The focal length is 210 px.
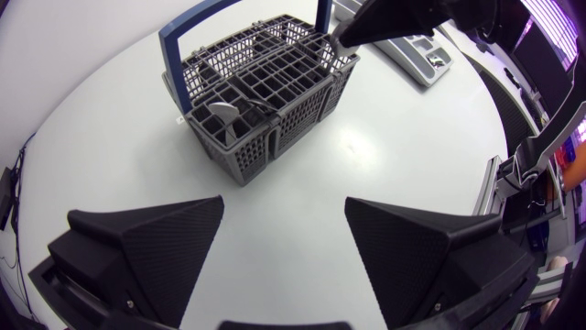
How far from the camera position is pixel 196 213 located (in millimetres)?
78

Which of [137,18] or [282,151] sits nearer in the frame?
[282,151]

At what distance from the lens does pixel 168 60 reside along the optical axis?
0.132 m

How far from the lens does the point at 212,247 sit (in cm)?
24.2

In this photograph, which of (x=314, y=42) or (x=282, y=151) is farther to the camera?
(x=282, y=151)

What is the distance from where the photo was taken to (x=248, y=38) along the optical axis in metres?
0.247

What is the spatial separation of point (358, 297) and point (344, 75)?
0.302 meters

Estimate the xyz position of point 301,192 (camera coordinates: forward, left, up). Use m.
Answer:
(0.286, -0.024, -0.060)

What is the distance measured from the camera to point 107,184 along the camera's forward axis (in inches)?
10.16

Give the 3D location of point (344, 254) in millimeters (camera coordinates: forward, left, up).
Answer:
(250, -82, -143)

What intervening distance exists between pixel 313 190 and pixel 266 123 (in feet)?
0.460

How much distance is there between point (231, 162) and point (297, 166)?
0.127 meters

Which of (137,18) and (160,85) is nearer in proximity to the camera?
(160,85)

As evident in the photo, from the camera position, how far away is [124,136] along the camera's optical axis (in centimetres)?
30.1

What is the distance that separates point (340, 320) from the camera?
0.673 feet

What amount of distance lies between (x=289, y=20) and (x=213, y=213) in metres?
0.293

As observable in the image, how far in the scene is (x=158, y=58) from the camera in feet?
1.294

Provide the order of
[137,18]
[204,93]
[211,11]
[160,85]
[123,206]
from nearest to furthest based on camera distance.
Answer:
1. [211,11]
2. [204,93]
3. [123,206]
4. [160,85]
5. [137,18]

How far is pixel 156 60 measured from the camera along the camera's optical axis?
0.392 metres

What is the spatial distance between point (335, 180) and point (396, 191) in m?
0.108

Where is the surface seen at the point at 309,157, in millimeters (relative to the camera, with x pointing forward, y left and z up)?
(310, -37, -12)

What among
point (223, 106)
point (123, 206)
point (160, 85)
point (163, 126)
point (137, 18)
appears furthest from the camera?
point (137, 18)

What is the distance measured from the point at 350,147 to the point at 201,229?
0.928 feet
